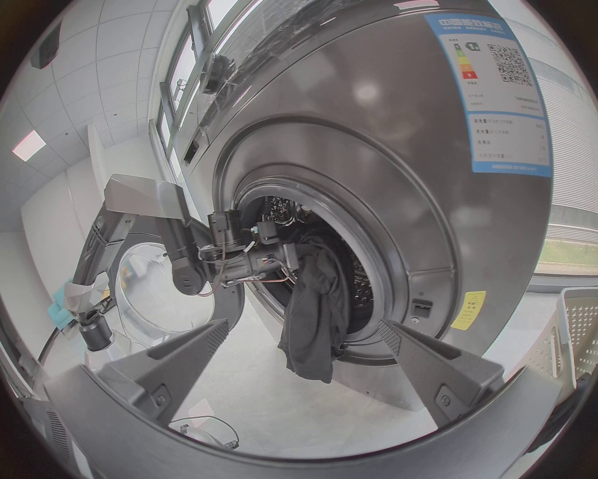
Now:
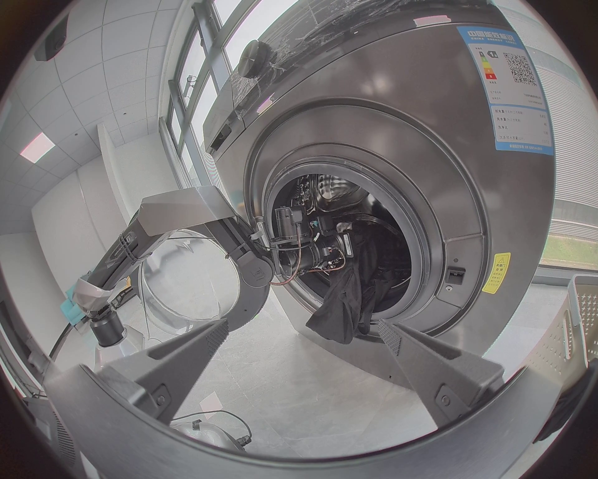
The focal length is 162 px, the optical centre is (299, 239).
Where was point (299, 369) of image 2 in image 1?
[279, 381]
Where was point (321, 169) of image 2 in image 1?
[276, 192]
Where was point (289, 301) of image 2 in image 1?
[264, 313]
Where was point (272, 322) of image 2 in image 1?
[253, 333]
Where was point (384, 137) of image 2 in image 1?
[339, 159]
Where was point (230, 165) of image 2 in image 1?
[200, 181]
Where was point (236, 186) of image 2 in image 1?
[206, 201]
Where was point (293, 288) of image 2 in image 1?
[265, 300]
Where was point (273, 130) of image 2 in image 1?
[234, 148]
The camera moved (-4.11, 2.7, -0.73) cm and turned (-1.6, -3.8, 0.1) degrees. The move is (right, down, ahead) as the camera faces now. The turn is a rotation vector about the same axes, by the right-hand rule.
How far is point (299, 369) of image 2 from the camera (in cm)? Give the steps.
Same point in image 1: (279, 381)
Lens distortion: too large to triangulate
Estimated depth ≈ 50.3 cm
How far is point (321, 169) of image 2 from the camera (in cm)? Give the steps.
Same point in image 1: (276, 192)
Lens distortion: small
Corrected for the turn = (276, 192) rotated by (1.6, 3.8, -0.1) degrees = (287, 187)
Parallax in x = 287 − 321 = -34 px
Pixels from centre = 287 − 299 = -12 px
Depth = (focal length × move right − pixels from centre × move ahead) ÷ parallax = (162 × (-4.11) − (-12) × (-0.73)) ÷ (-34) = (-665.82 − 8.76) ÷ (-34) = -674.58 ÷ (-34) = 19.8 cm
